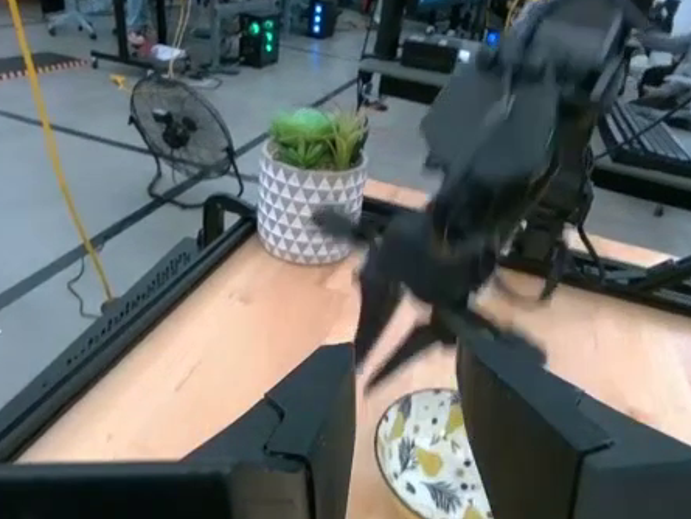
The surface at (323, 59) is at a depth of five hundred fifteen centimetres.
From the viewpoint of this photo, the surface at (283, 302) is fifty-six centimetres away.
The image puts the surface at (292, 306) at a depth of fifty-five centimetres.
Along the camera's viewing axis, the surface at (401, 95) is one hundred five centimetres out.
